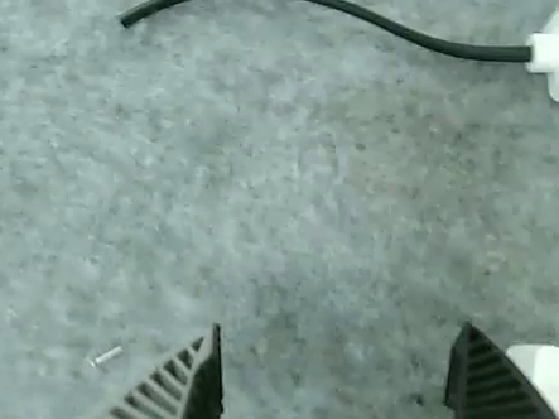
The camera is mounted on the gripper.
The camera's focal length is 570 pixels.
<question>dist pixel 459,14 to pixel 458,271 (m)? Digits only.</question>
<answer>0.08</answer>
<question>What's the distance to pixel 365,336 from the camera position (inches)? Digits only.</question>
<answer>7</answer>
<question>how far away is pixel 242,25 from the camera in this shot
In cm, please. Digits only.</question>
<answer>18</answer>
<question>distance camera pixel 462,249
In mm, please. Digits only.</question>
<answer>173</answer>
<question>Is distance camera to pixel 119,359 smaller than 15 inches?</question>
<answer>Yep.</answer>
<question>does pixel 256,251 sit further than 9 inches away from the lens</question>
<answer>Nope.</answer>
